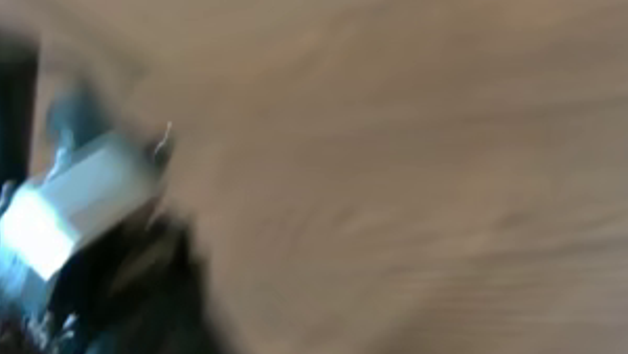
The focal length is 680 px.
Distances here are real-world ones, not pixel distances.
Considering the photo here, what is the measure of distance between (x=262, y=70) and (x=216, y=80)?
11.3 cm

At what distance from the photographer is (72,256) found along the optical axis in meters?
0.204

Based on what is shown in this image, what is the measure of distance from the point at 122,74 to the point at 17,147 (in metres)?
0.933

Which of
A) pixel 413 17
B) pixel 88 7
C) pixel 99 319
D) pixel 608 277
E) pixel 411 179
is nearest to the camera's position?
pixel 99 319

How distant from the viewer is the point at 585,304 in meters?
0.421

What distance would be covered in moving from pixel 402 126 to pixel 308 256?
148 mm

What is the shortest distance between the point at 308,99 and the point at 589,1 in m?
0.339

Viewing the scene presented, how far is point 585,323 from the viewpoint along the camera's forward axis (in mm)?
416

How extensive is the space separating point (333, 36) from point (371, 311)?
36.2 cm

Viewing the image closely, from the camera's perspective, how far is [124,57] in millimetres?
1168

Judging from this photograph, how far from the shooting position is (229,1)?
0.876m

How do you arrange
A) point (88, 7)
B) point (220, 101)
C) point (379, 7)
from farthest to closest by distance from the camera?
point (88, 7) → point (220, 101) → point (379, 7)

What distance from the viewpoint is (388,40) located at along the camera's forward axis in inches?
27.90

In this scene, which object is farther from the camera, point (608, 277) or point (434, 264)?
point (434, 264)

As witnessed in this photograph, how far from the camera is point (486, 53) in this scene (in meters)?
0.587

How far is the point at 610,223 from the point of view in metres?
0.431

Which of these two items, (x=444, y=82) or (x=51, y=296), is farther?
(x=444, y=82)

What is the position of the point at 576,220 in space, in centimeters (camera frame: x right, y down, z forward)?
(17.8, 3.0, 45.0)

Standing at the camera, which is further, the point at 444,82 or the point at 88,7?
the point at 88,7

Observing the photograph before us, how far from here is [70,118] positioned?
0.767 feet

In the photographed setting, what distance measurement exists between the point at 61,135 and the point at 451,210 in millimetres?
365

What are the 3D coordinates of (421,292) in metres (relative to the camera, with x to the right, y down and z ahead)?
(0.083, 0.087, 0.525)

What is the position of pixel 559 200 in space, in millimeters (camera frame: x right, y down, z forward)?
(173, 16, 467)
